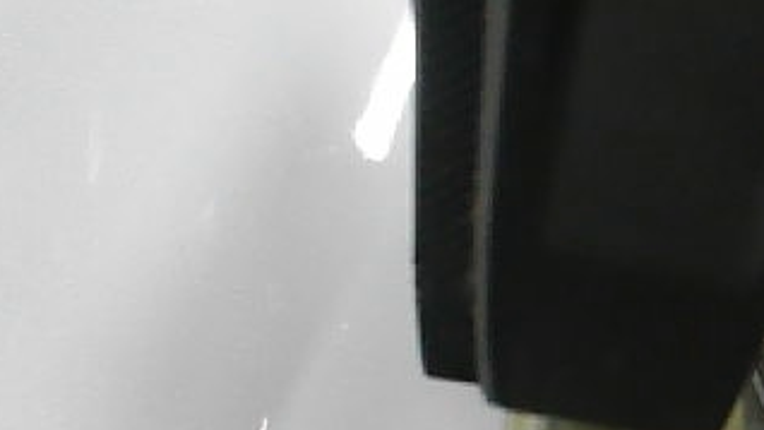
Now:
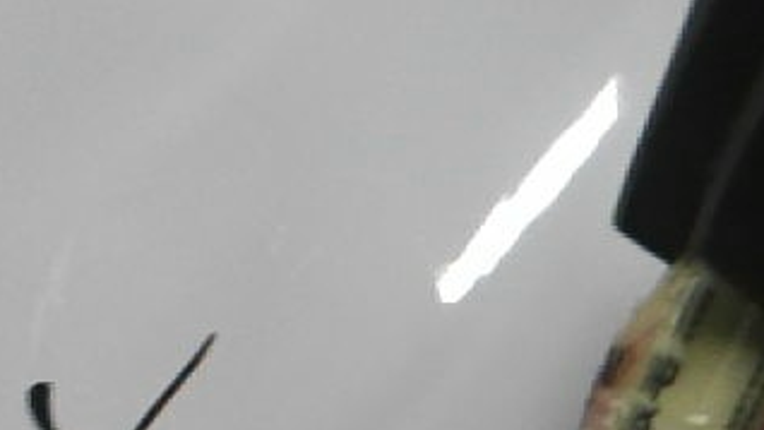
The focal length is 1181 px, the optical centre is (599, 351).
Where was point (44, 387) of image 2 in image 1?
out of view
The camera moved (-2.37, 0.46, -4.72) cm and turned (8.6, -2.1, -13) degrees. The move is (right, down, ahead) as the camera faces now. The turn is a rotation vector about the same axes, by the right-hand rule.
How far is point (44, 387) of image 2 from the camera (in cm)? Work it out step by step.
In image 1: out of view, so can't triangulate
Depth ≈ 22.9 cm
